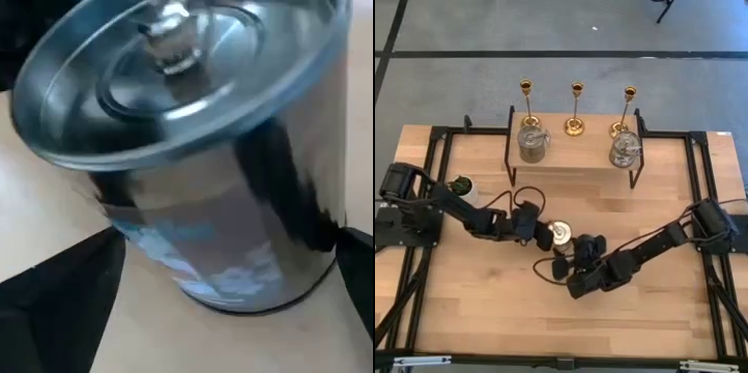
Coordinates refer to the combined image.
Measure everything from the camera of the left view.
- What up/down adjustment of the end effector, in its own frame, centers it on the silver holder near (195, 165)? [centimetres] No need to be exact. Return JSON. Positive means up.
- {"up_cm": 4}
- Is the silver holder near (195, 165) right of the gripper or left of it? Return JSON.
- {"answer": "left"}
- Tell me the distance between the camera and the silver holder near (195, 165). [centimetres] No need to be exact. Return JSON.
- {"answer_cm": 6}
